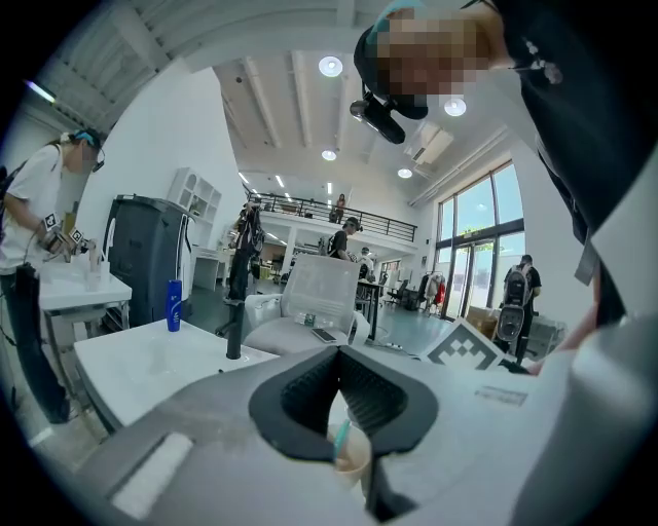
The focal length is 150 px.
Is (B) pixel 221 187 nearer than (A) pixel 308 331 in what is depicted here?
No

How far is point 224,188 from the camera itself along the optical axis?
2.626 m

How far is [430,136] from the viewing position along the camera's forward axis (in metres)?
3.103

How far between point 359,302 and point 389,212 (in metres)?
4.577

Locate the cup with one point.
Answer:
(352, 461)

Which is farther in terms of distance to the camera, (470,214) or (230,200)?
(470,214)

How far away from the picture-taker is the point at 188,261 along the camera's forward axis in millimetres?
1125

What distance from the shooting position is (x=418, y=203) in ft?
18.317

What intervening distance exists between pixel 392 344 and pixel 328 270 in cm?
142.7

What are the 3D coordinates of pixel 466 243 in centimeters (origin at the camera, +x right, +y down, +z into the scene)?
(384.5, -64.9, 363.4)

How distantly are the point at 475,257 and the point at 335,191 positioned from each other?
5264mm

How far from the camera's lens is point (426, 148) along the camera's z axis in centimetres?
325.7

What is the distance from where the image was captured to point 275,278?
588.8 cm

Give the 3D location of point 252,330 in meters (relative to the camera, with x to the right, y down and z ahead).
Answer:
(-0.411, 0.327, 0.704)

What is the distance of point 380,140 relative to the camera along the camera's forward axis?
417.0cm

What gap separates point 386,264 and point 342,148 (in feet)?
16.482

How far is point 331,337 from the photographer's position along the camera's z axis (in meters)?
0.725

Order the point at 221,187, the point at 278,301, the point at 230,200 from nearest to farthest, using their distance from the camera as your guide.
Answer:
1. the point at 278,301
2. the point at 221,187
3. the point at 230,200
